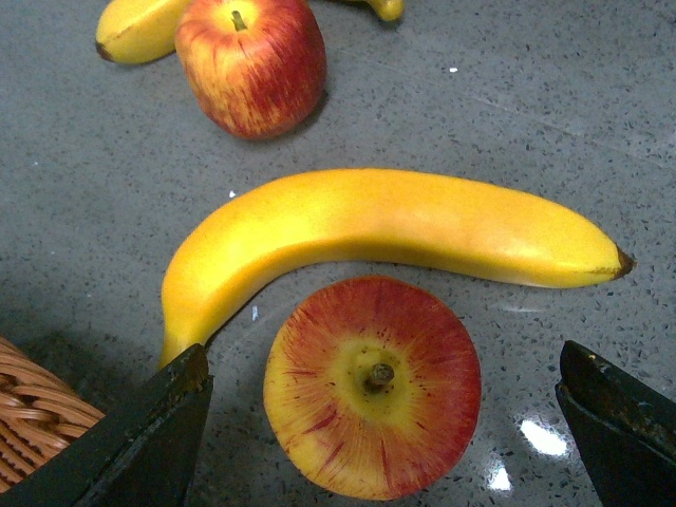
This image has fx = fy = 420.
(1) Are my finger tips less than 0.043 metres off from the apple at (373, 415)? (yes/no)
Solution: yes
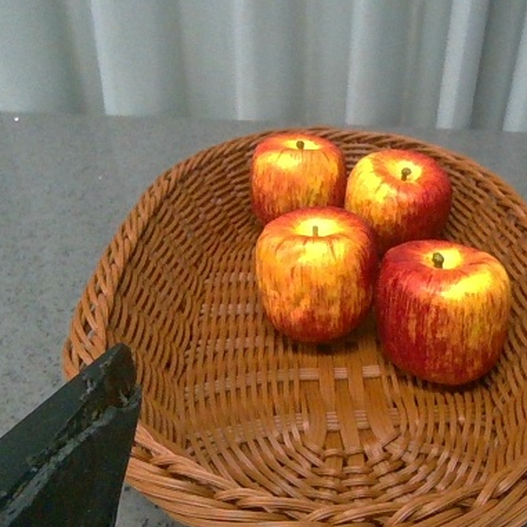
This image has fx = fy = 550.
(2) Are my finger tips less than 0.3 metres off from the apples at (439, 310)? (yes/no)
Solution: yes
